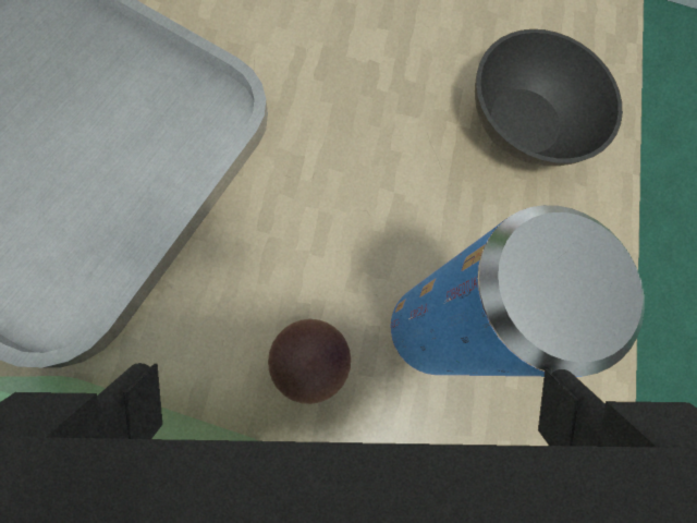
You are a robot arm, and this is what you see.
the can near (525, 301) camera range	121mm
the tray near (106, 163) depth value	253mm
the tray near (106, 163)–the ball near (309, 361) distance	174mm
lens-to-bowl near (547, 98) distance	301mm
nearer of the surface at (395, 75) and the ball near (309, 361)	The ball near (309, 361)
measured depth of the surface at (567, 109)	296mm
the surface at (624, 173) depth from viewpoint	297mm
